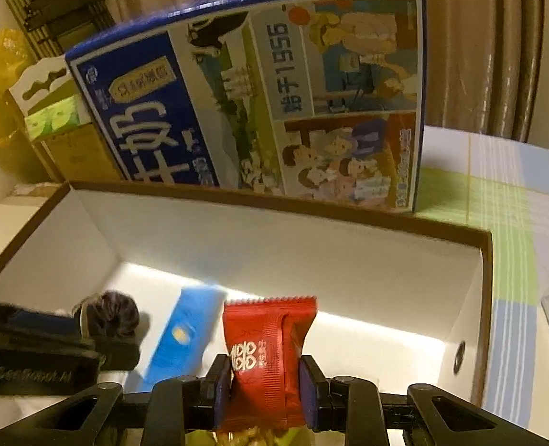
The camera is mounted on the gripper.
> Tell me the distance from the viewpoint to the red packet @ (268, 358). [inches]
Depth: 5.0 inches.
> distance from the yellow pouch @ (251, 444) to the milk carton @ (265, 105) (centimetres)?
The distance is about 24.6 centimetres.
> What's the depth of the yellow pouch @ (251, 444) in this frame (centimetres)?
Depth: 19.6 centimetres.
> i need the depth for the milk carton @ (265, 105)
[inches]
That's 10.8 inches.
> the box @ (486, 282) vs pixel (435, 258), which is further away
My answer is pixel (435, 258).
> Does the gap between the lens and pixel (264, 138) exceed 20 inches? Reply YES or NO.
NO.
